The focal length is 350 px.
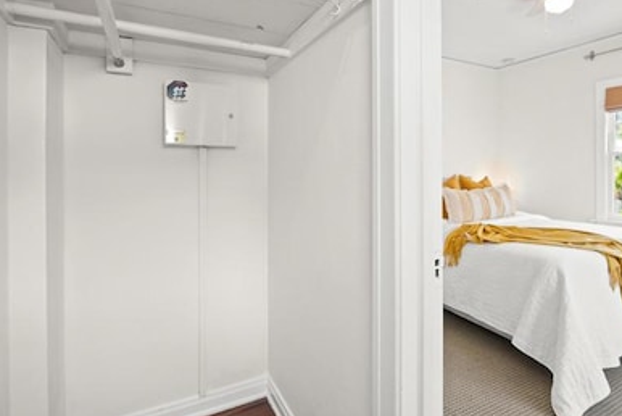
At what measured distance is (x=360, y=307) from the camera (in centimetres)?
112

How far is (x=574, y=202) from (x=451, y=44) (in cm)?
226

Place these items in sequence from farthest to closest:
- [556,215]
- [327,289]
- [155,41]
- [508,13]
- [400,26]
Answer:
1. [556,215]
2. [508,13]
3. [155,41]
4. [327,289]
5. [400,26]

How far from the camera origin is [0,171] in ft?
4.20

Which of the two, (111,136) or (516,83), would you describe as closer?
(111,136)

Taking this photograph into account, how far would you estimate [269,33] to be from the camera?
156cm

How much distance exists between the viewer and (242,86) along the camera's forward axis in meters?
1.83

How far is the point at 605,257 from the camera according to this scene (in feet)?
6.22

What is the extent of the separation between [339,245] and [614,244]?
6.60 ft

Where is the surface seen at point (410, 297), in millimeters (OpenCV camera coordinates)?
(270, 228, 913)

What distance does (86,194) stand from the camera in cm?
163

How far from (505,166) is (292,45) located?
3928 mm

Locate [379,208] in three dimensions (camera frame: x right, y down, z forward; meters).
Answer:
(0.20, 0.00, 0.95)

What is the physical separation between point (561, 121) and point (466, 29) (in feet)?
5.42

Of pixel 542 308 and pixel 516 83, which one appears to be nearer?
pixel 542 308

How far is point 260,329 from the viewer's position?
199cm

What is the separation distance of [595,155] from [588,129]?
29cm

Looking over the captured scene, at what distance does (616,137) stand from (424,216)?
3897 millimetres

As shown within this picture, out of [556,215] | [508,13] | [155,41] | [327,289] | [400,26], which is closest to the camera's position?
[400,26]

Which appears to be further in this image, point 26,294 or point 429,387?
point 26,294

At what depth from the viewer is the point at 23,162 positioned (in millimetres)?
1329

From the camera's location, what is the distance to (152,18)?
1.51 metres

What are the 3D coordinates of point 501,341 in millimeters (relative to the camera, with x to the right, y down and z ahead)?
(1379, 930, 2419)
